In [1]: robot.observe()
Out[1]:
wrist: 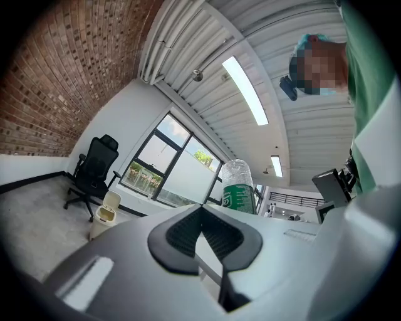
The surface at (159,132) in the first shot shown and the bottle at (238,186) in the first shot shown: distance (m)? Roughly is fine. 2.4
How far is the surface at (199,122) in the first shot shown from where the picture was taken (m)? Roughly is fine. 2.5
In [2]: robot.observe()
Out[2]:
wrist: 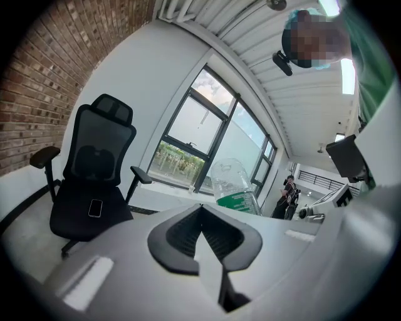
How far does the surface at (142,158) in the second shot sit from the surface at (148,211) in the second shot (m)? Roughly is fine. 0.7
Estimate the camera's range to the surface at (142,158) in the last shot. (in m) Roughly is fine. 0.9
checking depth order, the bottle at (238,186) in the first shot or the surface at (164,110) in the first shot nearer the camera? bottle at (238,186) in the first shot
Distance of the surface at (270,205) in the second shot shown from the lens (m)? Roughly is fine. 2.4
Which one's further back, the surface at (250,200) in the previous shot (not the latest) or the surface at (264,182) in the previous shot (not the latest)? surface at (264,182) in the previous shot (not the latest)
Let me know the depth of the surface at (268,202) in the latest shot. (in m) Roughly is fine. 2.5
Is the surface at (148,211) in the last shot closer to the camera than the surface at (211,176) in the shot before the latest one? yes
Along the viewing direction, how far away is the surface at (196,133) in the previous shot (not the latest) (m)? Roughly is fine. 2.8
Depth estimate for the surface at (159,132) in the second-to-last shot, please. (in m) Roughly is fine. 2.2
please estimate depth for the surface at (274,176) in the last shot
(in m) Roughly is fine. 2.7
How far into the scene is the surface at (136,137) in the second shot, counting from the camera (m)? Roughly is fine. 0.9
